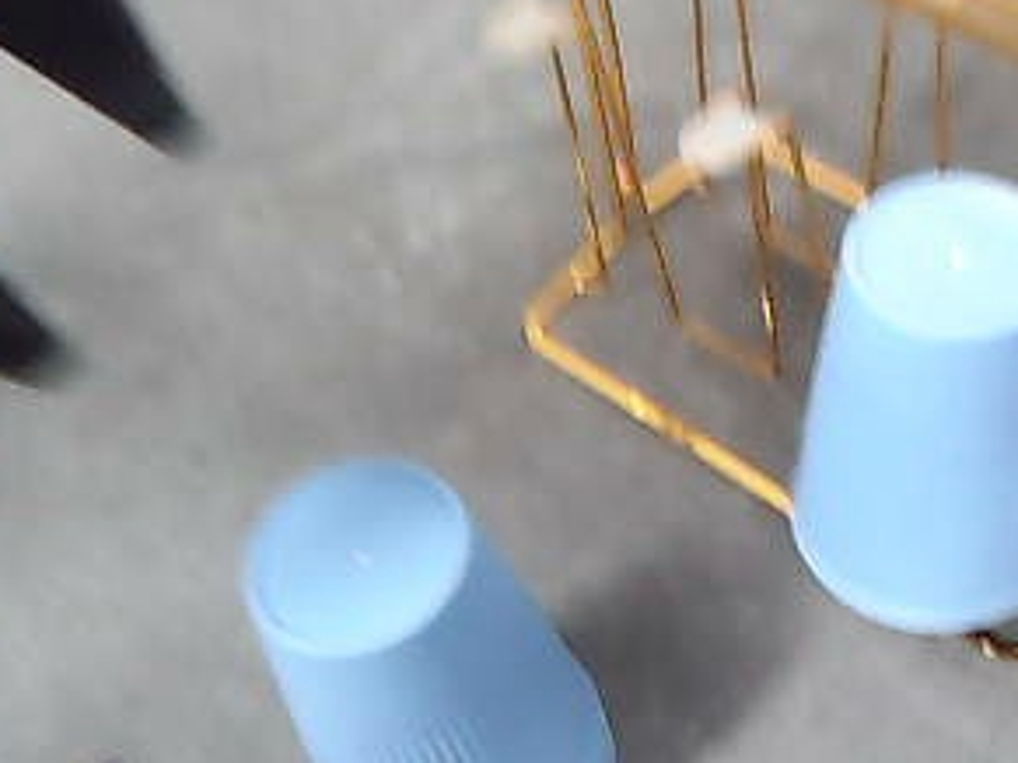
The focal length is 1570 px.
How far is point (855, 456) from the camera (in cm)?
40.8
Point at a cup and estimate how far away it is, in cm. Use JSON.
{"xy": [446, 708], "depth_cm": 38.9}
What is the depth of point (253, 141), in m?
0.67
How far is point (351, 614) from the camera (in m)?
0.38
